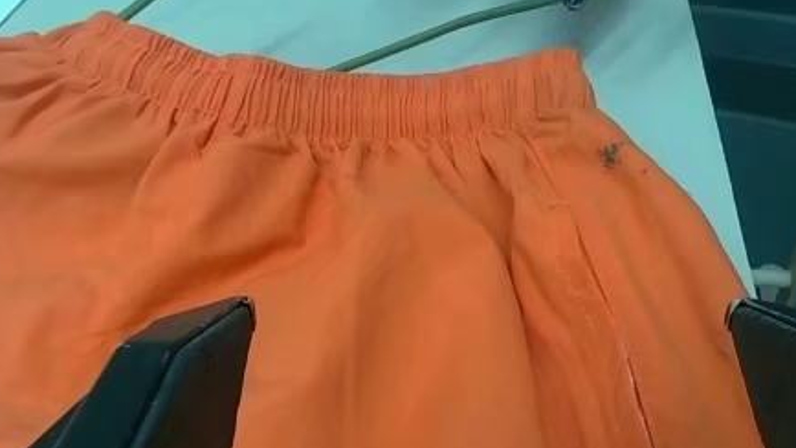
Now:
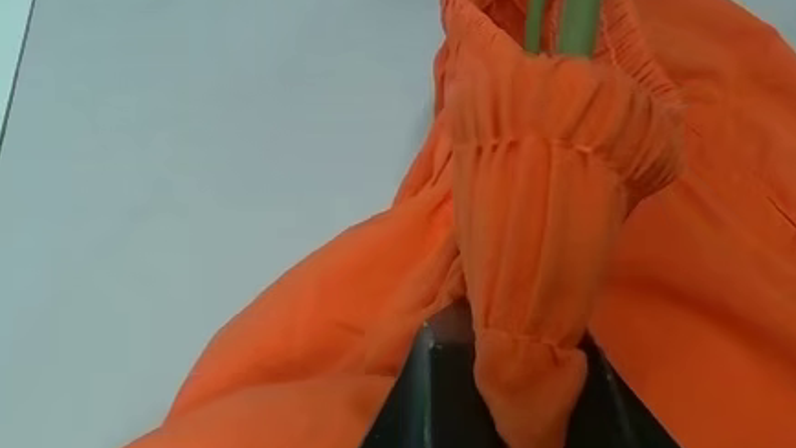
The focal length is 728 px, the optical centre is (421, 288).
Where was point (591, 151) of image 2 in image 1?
moved
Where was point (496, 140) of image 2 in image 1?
moved
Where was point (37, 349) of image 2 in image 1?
out of view
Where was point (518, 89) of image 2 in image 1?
moved
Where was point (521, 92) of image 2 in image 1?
moved
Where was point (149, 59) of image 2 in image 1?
hidden
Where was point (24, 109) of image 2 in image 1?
out of view
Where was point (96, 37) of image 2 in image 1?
hidden
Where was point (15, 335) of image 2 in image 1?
out of view
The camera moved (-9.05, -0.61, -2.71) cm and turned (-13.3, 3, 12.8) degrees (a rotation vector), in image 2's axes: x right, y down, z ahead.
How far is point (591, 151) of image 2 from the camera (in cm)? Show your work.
Same point in image 1: it moved, so can't triangulate
Depth ≈ 6.4 cm
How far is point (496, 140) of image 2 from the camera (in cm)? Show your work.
Same point in image 1: it moved, so can't triangulate
Depth ≈ 6.5 cm
